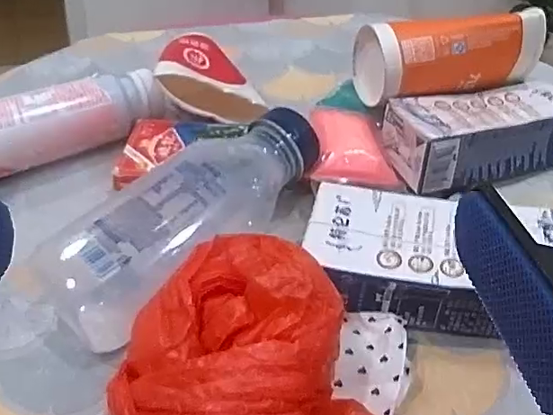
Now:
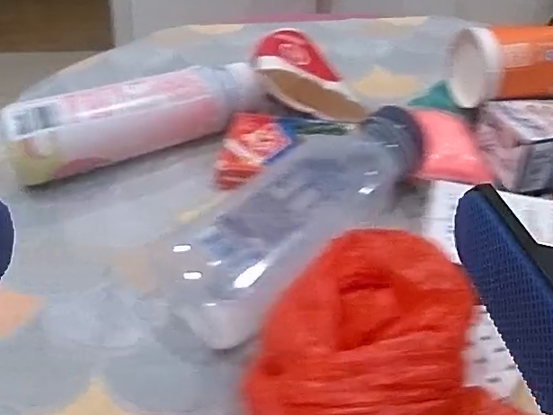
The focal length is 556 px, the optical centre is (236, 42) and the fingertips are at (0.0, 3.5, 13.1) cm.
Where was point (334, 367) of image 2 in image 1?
[187, 374]
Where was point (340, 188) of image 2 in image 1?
[215, 193]
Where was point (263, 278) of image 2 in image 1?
[137, 283]
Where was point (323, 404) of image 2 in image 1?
[174, 410]
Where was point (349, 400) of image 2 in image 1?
[200, 407]
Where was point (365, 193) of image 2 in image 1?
[254, 196]
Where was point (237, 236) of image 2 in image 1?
[108, 241]
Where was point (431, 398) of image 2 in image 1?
[283, 410]
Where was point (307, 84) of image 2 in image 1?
[206, 88]
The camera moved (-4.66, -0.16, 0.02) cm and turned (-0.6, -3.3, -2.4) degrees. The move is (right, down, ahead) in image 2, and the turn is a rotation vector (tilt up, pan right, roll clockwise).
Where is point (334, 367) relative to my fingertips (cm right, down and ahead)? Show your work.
Match in image 1: (187, 374)
Lens distortion: too large to triangulate
Depth ≈ 16.6 cm
Right of the camera ≈ 3.4 cm
Down from the camera ≈ 11.3 cm
Offset = (right, down, depth) - fingertips = (3.4, 11.3, 16.6) - (0.0, 3.5, 13.1) = (3.4, 7.8, 3.5) cm
Would the fingertips close on that exact spot? no
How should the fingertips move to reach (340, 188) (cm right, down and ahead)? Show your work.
Match in image 1: (215, 193)
Lens distortion: small
Without the rotation = (215, 193) rotated by (0.6, 3.3, 2.4) degrees = (241, 186)
Parallax in x = 241 - 340 = -99 px
Pixels from centre = 241 - 236 = 5 px
Depth = (focal length * move right - pixels from centre * move ahead) / parallax = (556 * (-4.66) - 5 * 0.02) / (-99) = (-2590.96 - 0.1) / (-99) = -2591.06 / (-99) = 26.2 cm
Right of the camera ≈ 5.1 cm
Down from the camera ≈ 7.2 cm
Offset = (right, down, depth) - fingertips = (5.1, 7.2, 26.2) - (0.0, 3.5, 13.1) = (5.1, 3.7, 13.1) cm
Would the fingertips close on that exact spot? no
